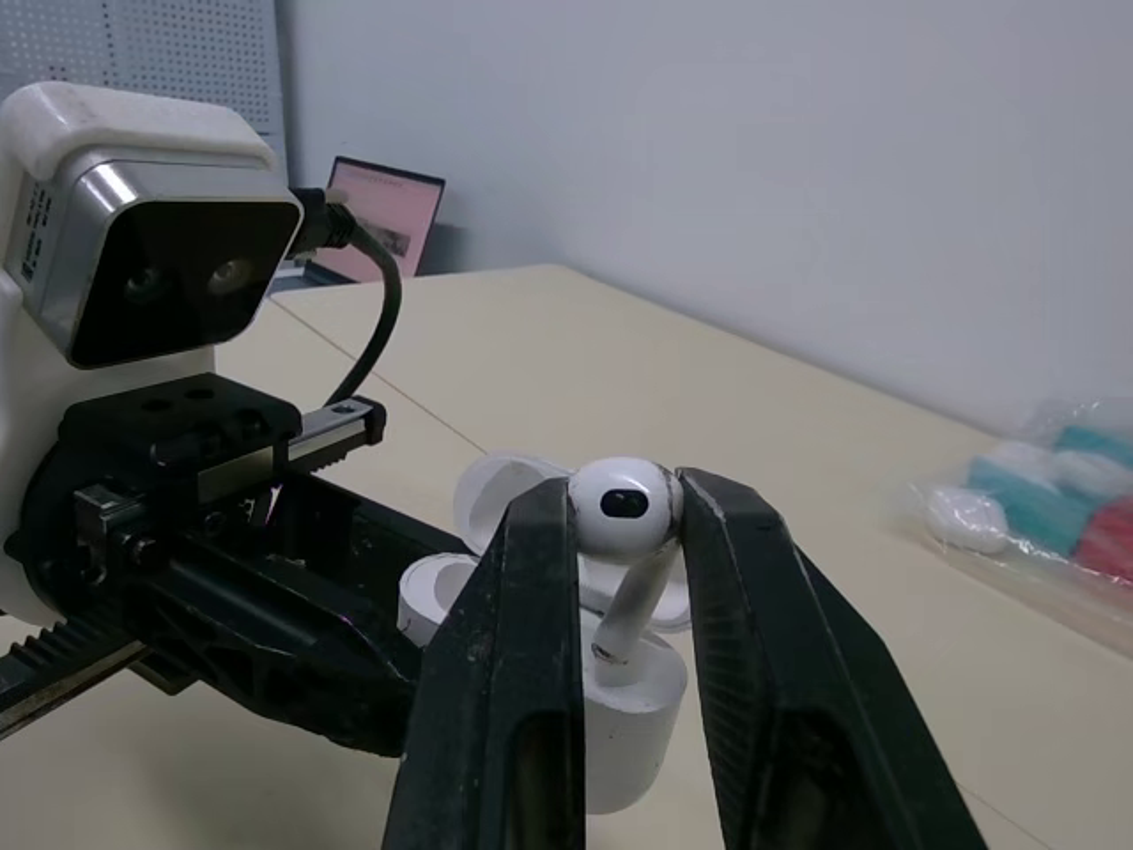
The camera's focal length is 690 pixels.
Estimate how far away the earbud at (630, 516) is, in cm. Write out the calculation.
Physical size ~ 1.4 cm
Endpoints: (619, 458), (638, 559)
Size in pixels = sqrt((638 - 619)**2 + (559 - 458)**2) = 103 px
Depth = focal length * physical size / size in pixels = 690 * 1.4 / 103 = 9.4 cm
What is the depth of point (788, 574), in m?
0.07
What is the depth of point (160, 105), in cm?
11.7
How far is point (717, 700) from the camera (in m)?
0.07
